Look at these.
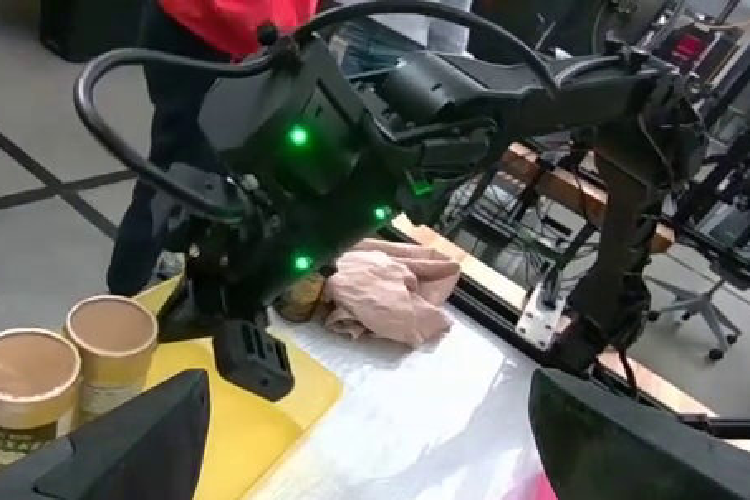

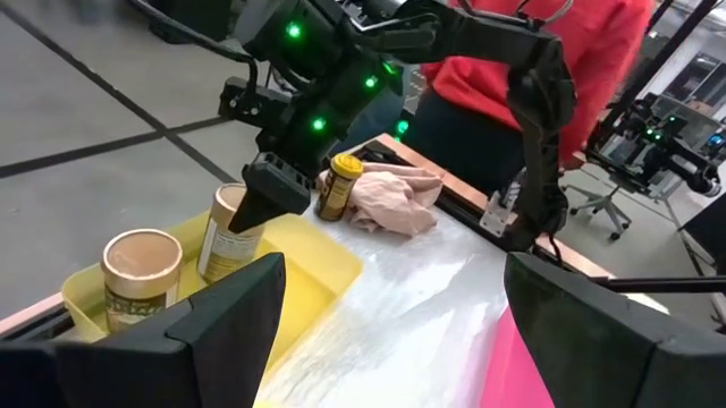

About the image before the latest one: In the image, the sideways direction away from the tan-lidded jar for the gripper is right.
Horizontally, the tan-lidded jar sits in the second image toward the left.
